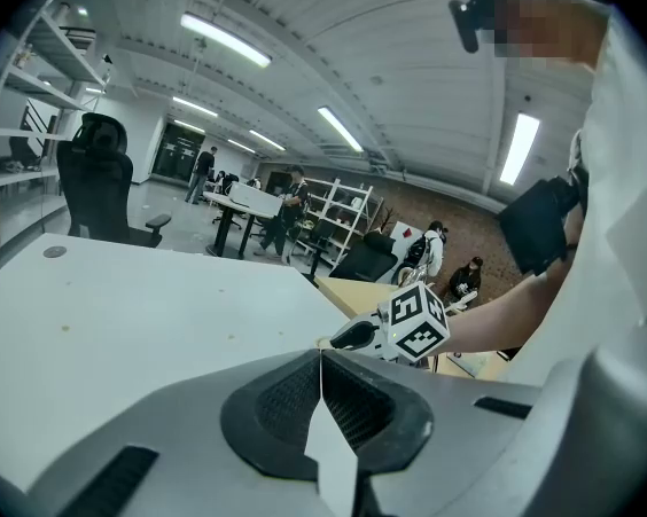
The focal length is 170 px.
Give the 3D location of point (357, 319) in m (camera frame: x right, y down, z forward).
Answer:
(0.065, 0.116, 0.317)

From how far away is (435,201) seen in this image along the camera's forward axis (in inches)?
125.98

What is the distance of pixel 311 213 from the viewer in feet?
14.590

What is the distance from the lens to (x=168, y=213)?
8.963 feet

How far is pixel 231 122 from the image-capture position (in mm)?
3945

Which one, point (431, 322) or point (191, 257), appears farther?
point (191, 257)

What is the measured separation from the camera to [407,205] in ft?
11.653

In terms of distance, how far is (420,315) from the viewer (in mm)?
194

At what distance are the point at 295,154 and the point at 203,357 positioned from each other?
19.593 ft

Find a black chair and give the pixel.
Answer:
[101, 187]

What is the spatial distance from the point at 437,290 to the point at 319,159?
463.8cm

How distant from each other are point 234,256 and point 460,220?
404.0 centimetres

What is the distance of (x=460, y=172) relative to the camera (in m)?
2.570

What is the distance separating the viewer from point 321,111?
7.286 feet

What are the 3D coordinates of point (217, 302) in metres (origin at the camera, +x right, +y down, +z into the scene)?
(-0.211, 0.086, 0.305)

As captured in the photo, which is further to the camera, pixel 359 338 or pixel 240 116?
pixel 240 116

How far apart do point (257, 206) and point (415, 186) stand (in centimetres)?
332.7

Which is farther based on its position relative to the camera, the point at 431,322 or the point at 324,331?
the point at 324,331
